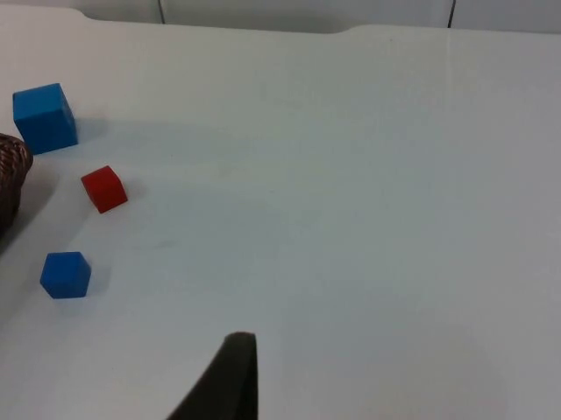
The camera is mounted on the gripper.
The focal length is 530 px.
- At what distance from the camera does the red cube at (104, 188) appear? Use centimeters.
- 50.8 centimeters
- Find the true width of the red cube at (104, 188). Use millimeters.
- 31 millimeters
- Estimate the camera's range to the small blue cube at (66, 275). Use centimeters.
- 44.4 centimeters
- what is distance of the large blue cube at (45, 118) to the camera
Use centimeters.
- 55.4 centimeters
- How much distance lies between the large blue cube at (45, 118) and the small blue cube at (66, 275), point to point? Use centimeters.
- 19.8 centimeters
